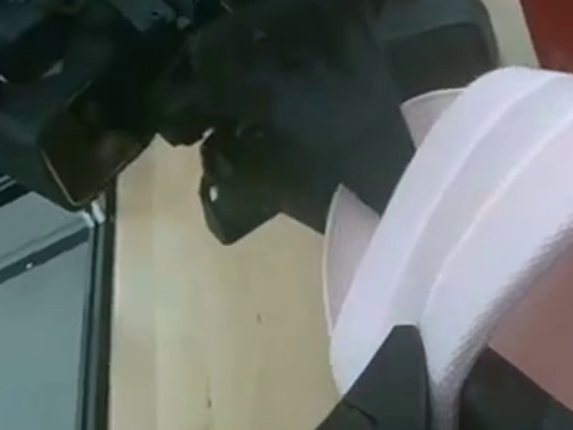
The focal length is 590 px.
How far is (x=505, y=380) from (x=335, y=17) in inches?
5.20

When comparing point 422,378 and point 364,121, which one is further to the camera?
point 364,121

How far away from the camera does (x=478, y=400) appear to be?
0.07 m

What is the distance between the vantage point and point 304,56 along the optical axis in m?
0.18

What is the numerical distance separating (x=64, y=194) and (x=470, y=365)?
0.16m

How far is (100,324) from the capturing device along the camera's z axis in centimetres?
55.1

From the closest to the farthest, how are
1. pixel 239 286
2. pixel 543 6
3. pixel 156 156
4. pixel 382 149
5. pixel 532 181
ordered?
pixel 532 181, pixel 382 149, pixel 543 6, pixel 239 286, pixel 156 156

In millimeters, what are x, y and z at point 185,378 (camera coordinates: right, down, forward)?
(-77, 128, 470)

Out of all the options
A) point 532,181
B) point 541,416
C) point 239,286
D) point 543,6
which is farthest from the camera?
point 239,286

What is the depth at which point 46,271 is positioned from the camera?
2154 millimetres

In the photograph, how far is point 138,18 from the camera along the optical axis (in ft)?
0.63

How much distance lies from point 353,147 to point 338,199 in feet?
0.06

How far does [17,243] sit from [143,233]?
6.371 ft

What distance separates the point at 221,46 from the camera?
175 millimetres

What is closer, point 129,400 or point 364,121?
point 364,121

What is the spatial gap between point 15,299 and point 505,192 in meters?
2.28

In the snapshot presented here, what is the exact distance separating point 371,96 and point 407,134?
0.60 inches

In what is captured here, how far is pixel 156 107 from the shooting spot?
0.21m

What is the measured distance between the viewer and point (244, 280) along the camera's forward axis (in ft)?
1.63

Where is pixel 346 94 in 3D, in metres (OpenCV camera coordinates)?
(0.018, -0.035, 0.174)

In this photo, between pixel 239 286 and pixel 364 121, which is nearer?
pixel 364 121

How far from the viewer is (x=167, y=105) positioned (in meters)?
0.21

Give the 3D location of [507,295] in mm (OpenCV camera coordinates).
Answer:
(30, 11, 77)
